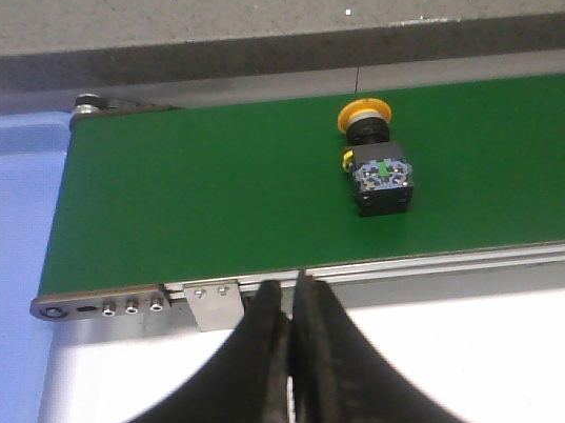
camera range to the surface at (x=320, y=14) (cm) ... 42.2
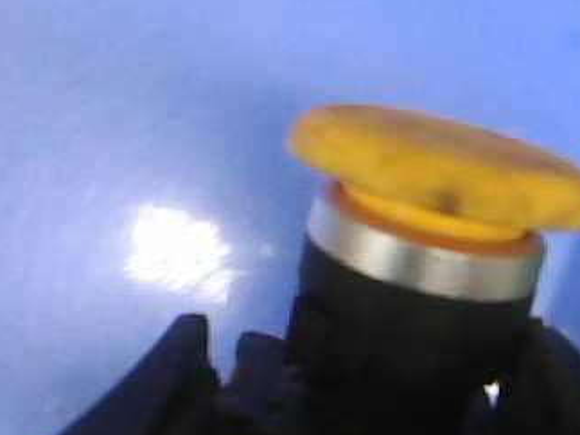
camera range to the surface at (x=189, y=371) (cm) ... 10.6
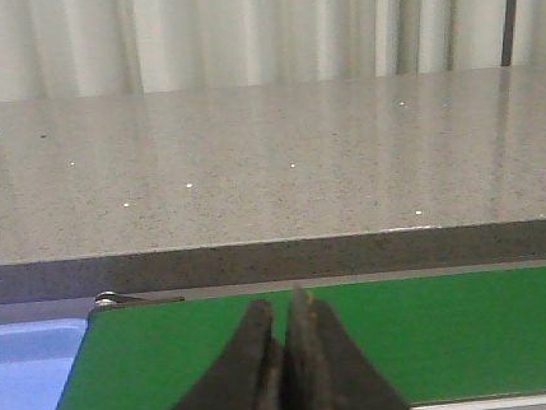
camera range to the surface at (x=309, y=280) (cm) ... 58.2
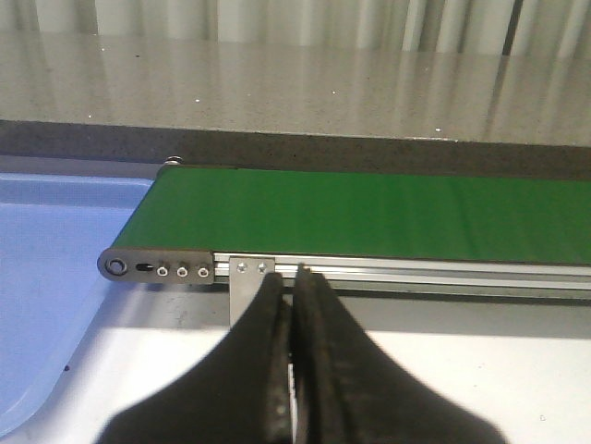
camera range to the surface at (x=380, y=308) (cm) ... 38.5
